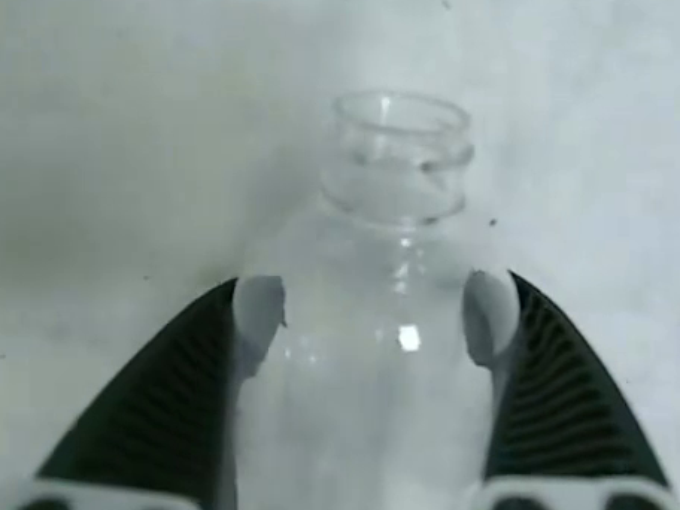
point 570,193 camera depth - 12.6 centimetres.
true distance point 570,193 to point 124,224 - 8.6 centimetres.
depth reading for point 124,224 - 13.2 centimetres.
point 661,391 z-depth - 14.2 centimetres.
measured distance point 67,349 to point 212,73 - 6.5 centimetres.
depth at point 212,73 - 12.0 centimetres.
